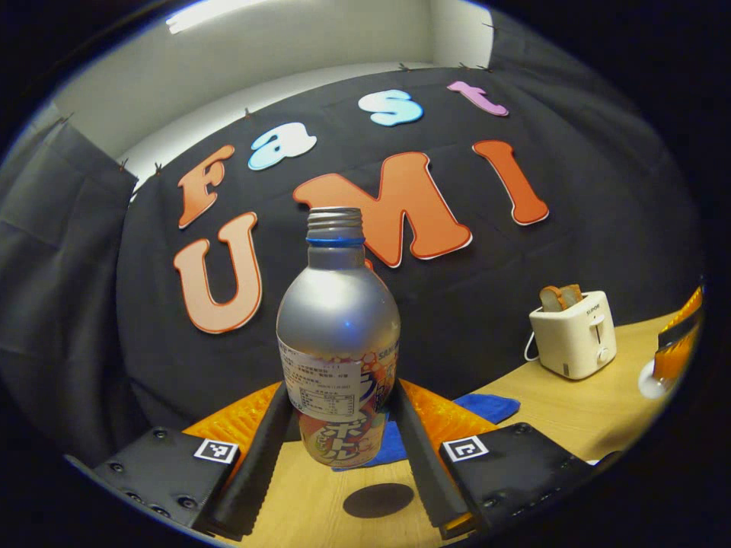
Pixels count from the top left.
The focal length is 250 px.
<question>Find the distance between the blue cloth located at (488, 407) and the camera.</question>
<answer>35.3 cm</answer>
<question>Quick one: depth of the point at (239, 342)?</question>
<answer>49.8 cm</answer>
<question>How much distance lies between the point at (366, 118) and the blue cloth located at (488, 407), point to point?</question>
<answer>96.0 cm</answer>
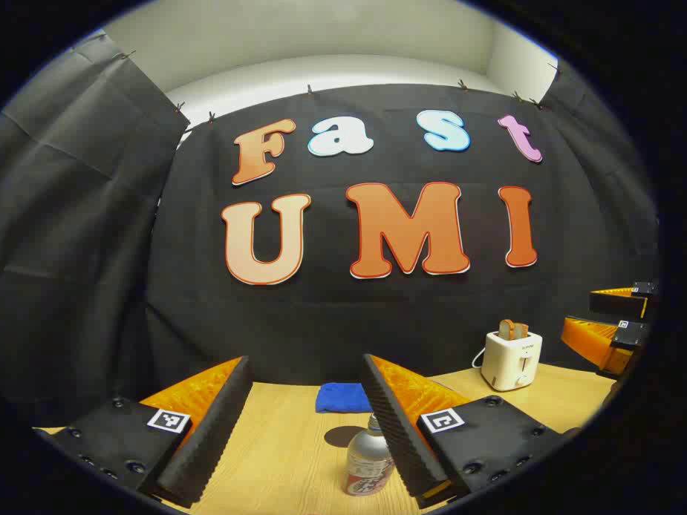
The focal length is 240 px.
<question>Find the distance between the folded blue cloth located at (343, 397) and the camera.</question>
<answer>51.0 cm</answer>
<question>Quick one: depth of the point at (178, 132)?</question>
<answer>94.3 cm</answer>
<question>How much distance lies between the point at (351, 253) and the folded blue cloth located at (343, 397), point to point?</question>
<answer>44.9 cm</answer>
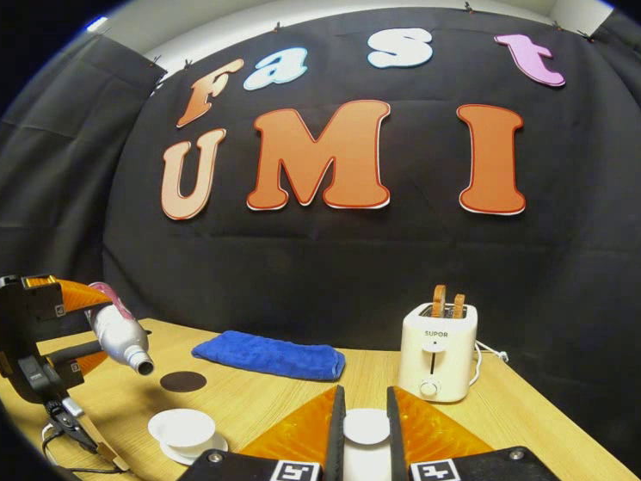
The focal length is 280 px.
<question>Find the distance between the tabletop located at (540, 442) and the camera.</question>
<answer>15.9 cm</answer>
<question>Quick one: depth of the open teacup located at (182, 429)?</question>
<answer>19.7 cm</answer>
<question>How much distance lies between the open teacup located at (182, 429) and the tabletop located at (540, 442), point to point?</question>
<answer>42.1 cm</answer>
